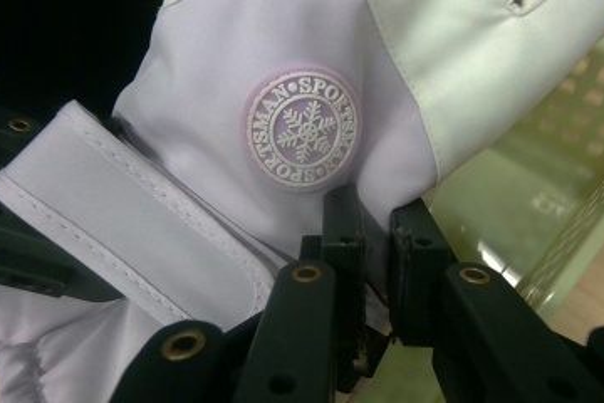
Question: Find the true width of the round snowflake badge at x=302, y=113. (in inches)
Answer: Around 1.0 in.

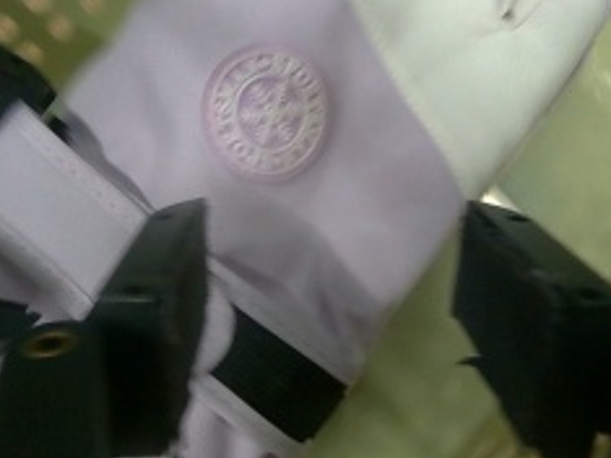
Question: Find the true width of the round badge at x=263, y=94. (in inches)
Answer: Around 1.0 in.

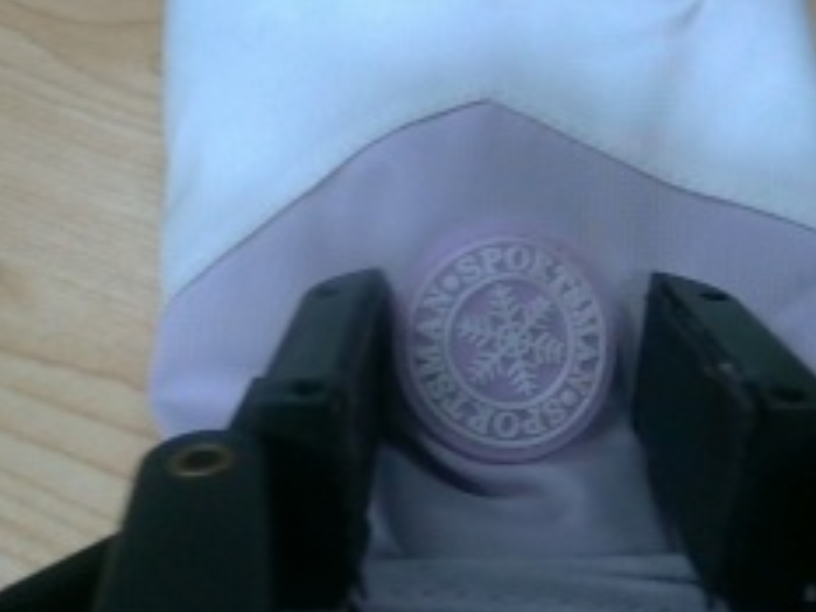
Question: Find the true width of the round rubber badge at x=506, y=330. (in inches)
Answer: Around 1.0 in.

